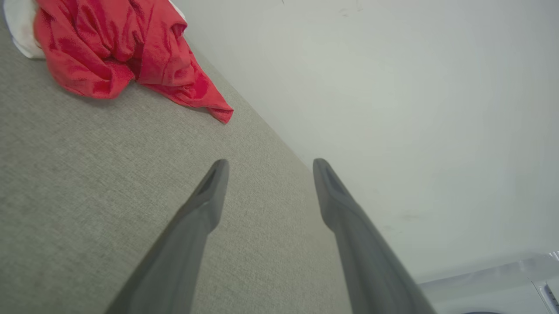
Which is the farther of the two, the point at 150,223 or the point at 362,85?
the point at 362,85

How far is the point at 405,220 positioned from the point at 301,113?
61.0 centimetres

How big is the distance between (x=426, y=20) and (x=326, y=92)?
27.7cm

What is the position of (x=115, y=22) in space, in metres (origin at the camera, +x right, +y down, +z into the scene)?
(-0.138, -0.108, 0.174)

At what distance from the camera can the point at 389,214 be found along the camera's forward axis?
0.814 metres

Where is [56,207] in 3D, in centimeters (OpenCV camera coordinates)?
(-14.9, 3.9, 13.6)

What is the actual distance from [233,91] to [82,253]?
1.117 feet

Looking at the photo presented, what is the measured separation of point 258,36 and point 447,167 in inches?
27.84

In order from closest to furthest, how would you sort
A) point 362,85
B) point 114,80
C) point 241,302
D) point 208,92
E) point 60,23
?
point 60,23
point 114,80
point 241,302
point 208,92
point 362,85

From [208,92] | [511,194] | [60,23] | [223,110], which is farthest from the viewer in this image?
[511,194]

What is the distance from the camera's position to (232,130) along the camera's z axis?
0.331 m

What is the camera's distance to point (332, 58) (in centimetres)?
54.1

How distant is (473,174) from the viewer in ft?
2.231

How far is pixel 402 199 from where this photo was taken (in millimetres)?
769

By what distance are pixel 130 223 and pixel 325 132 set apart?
565 millimetres

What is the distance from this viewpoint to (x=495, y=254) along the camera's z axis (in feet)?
2.901

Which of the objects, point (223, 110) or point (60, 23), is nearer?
point (60, 23)

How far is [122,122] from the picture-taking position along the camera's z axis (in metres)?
0.198

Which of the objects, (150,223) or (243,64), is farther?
(243,64)

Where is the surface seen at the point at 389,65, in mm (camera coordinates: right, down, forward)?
(283, -214, 535)

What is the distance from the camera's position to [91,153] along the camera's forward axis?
16.6 centimetres

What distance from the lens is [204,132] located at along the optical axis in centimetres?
27.8

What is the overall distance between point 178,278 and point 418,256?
1.191m
